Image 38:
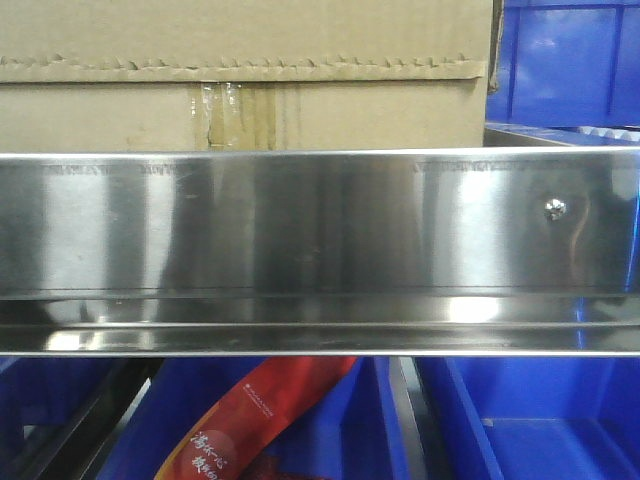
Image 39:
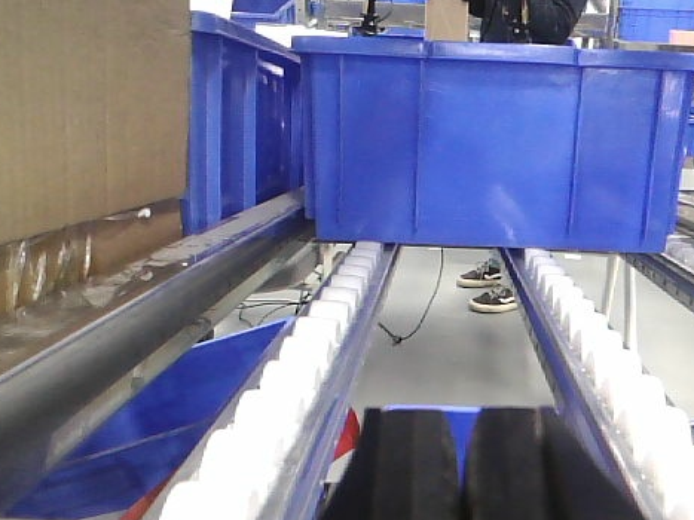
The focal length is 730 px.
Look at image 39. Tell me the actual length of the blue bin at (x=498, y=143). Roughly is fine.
around 13 inches
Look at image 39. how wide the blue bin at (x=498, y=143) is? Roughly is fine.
around 7 inches
